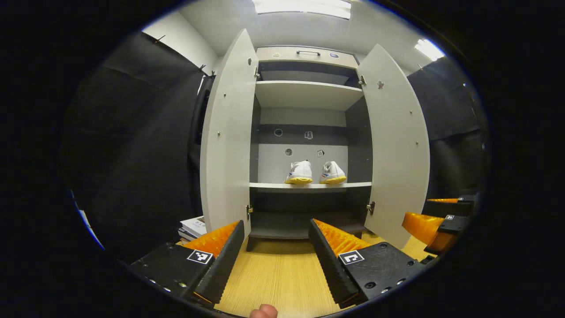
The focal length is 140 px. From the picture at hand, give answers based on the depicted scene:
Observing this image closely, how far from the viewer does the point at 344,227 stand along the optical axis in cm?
42.4

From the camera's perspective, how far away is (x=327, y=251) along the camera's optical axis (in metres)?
0.083

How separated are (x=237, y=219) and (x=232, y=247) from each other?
0.235m

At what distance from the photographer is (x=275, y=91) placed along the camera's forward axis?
0.545 m

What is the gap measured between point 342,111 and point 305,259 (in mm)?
823

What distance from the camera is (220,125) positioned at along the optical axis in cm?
23.3

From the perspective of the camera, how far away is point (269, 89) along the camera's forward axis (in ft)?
1.748

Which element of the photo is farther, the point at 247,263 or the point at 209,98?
the point at 247,263

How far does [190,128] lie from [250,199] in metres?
0.799

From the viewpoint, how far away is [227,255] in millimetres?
82

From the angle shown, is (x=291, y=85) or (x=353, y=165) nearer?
(x=291, y=85)

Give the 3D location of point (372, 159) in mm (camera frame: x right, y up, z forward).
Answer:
(333, 6, 437)

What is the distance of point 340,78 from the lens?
574 millimetres

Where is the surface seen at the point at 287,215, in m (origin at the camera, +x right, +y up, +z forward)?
(0.026, -0.266, 0.570)

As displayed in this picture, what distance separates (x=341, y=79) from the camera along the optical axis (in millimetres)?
579

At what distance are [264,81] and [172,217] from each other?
100.5cm

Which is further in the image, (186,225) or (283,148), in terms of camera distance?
(283,148)
